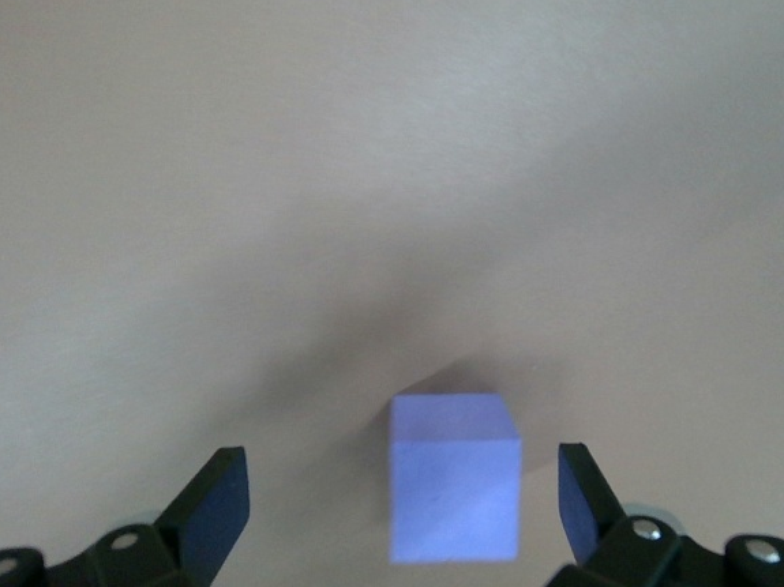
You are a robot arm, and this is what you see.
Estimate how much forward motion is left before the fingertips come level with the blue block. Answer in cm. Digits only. 7.9
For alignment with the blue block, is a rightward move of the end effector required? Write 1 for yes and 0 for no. 1
